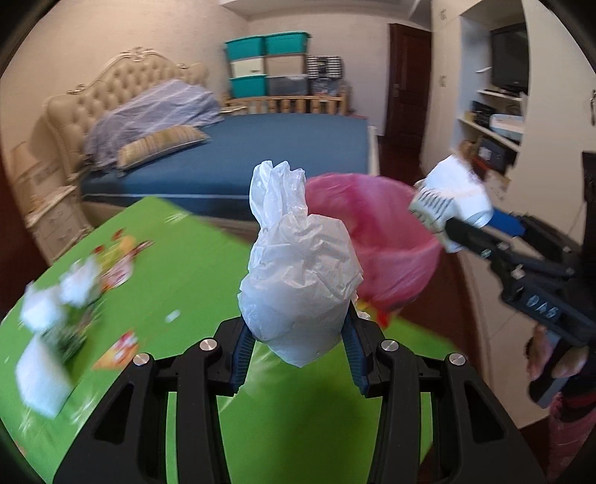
Operator: From the camera's point of view, is the surface at (364,121) more than 790 mm away? Return JSON.
Robot: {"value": true}
Operator: Of the surface at (447,276) and the surface at (441,348), which lies nearer to the camera? Return JSON.
Robot: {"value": "surface at (441,348)"}
Operator: What distance is there between the surface at (135,145) and the surface at (369,161)? (in mm) A rough figure will do. Return JSON.
Robot: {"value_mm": 1277}
Operator: What's the distance to the surface at (419,124) from the camera position? (in mm) A rough figure will do. Return JSON.
Robot: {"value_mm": 2893}
Operator: In this picture, how far from the camera is the surface at (135,145)? (in mm) A rough figure will do. Return JSON.
Robot: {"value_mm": 951}
Operator: What distance is there between the surface at (364,121) and the surface at (441,348)? (in mm) A rough figure will do. Return JSON.
Robot: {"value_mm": 1987}
Operator: How long would a straight line from the surface at (447,276) to the surface at (419,124) be? (in mm) A rough figure will do. Return JSON.
Robot: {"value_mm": 2887}
Operator: In terms of distance to the camera, which is greater: the surface at (369,161) or the surface at (259,439)? Return JSON.
Robot: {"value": "surface at (369,161)"}
